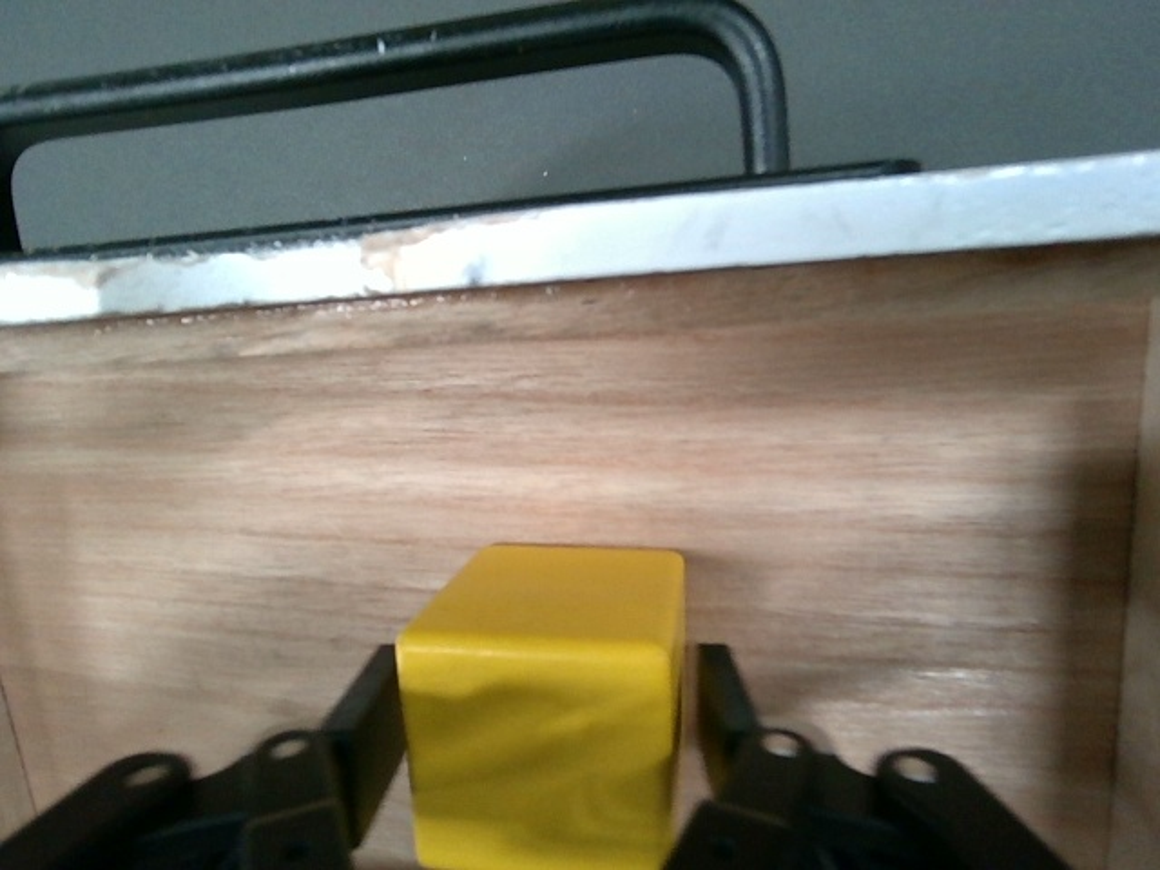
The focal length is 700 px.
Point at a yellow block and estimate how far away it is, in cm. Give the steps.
Pixel: (541, 662)
Opposite edges: (403, 707), (678, 707)
Size in the image = 678 - 403 = 275 px
Actual size: about 5.0 cm
Depth = focal length * actual size / size in the image = 700 * 5.0 / 275 = 12.7 cm
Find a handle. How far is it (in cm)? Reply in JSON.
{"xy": [593, 31], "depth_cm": 11.0}
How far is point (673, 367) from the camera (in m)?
0.15
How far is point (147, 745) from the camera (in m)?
0.20
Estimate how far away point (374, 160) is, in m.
0.27
